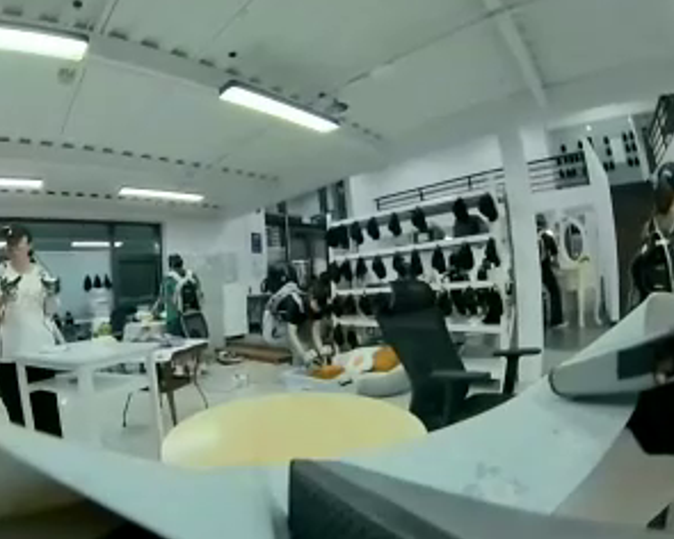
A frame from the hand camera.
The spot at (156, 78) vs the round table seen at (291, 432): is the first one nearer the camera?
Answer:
no
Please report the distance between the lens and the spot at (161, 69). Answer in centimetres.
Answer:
It's about 208.4 cm away.
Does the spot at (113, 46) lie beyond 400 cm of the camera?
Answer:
no
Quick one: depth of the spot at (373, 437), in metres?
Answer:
I'd say 0.724 m.
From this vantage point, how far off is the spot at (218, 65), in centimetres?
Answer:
I'd estimate 243.7 cm.
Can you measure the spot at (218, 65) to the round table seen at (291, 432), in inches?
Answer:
Roughly 108.9 in in a straight line.
